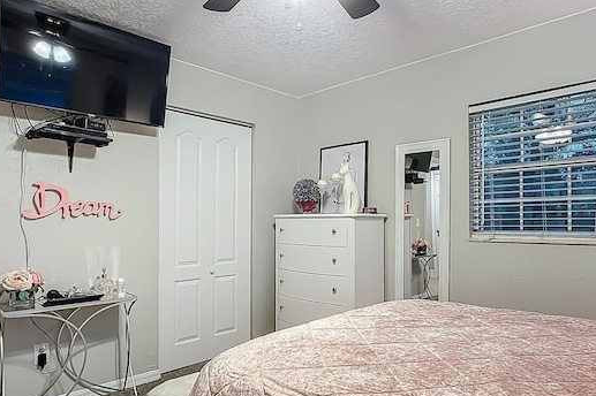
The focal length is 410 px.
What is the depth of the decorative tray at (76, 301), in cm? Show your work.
Edges: (42, 304), (103, 296)
Actual span ~ 37.3 cm
Span in the image = sqrt((103 - 42)**2 + (304 - 296)**2) = 62 px
Depth = focal length * actual span / span in the image = 410 * 37.3 / 62 = 246.7 cm
